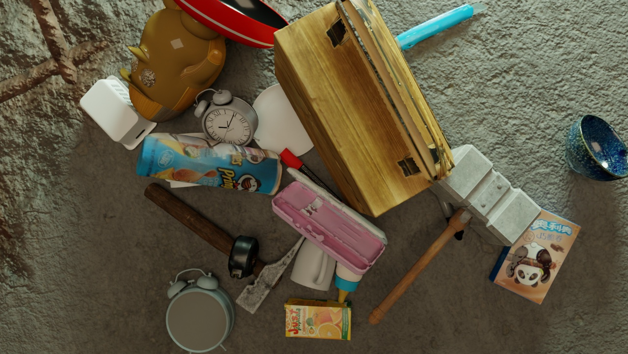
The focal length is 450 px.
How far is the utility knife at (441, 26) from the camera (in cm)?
77.8
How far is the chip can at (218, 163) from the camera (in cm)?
74.8
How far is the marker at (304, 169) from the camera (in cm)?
80.5
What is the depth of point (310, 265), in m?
0.74
